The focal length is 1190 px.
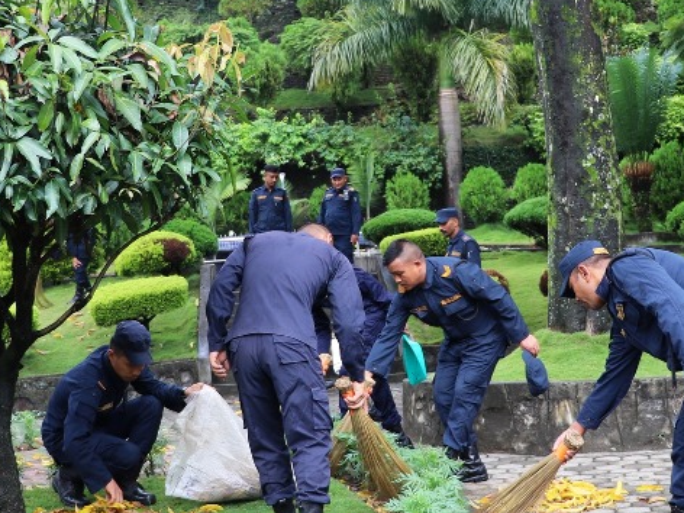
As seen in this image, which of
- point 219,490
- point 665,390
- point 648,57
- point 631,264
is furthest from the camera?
point 648,57

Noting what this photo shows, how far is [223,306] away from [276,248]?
36cm

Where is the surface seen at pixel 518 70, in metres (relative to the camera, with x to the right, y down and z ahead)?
(3.35, -3.52, 22.82)

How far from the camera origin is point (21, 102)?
4.82 metres

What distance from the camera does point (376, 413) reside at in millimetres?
8164

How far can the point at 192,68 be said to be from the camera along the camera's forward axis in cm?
512

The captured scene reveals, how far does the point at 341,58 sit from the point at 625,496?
15.9m

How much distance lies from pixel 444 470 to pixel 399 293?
1.55m

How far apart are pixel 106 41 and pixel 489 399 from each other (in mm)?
4412

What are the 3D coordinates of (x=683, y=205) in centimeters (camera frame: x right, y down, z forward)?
(439, -66, 1526)

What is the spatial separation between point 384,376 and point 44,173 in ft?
11.1

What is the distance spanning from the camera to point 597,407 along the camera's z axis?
5.13 meters

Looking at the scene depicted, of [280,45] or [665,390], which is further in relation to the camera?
[280,45]

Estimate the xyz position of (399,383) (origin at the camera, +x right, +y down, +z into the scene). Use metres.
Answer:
(0.58, 1.29, 12.02)

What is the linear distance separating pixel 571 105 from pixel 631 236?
8627 millimetres

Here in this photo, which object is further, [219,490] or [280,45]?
[280,45]

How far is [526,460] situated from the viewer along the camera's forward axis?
26.7 ft

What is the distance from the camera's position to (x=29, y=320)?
5.51m

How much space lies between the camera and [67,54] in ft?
15.8

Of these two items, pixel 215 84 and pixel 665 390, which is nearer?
pixel 215 84

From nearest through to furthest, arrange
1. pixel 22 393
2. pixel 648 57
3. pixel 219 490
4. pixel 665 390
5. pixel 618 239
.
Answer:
pixel 219 490
pixel 665 390
pixel 618 239
pixel 22 393
pixel 648 57

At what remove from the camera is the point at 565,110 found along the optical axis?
10.3 m

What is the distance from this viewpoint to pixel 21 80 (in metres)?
4.89
